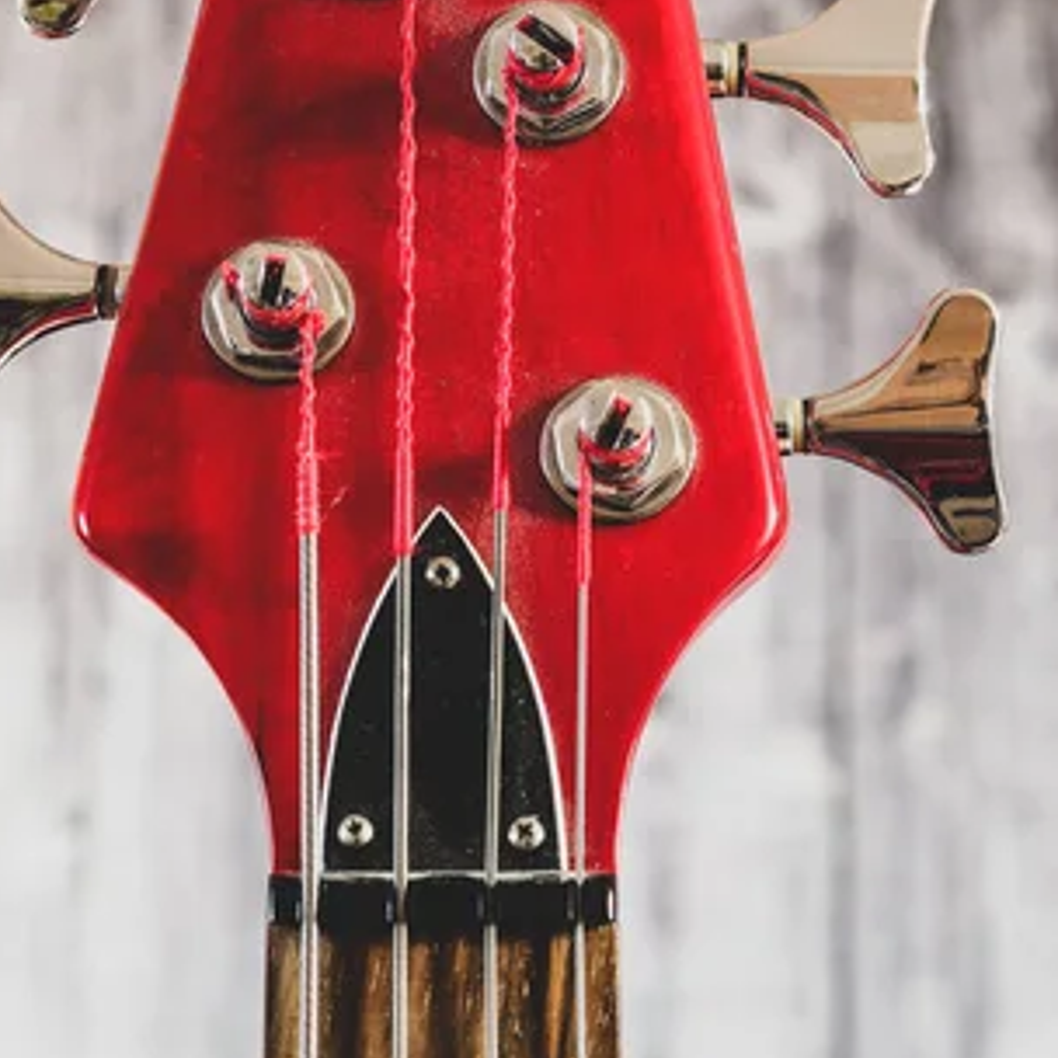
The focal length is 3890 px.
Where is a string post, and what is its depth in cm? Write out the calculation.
Position in the image: (621, 447)
Edge pixels: (544, 447), (697, 450)
Size in the image = √((697 − 544)² + (450 − 447)²) = 153 px
Actual size ≈ 1.8 cm
Depth = focal length × actual size ÷ size in the image = 3890 × 1.8 ÷ 153 = 45.8 cm
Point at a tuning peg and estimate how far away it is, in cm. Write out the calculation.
Position in the image: (920, 422)
Edge pixels: (937, 297), (948, 548)
Size in the image = √((948 − 937)² + (548 − 297)²) = 251 px
Actual size ≈ 3.0 cm
Depth = focal length × actual size ÷ size in the image = 3890 × 3.0 ÷ 251 = 46.5 cm
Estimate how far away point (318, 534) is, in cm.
46.6
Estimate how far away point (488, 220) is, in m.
0.474
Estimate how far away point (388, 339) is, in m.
0.472
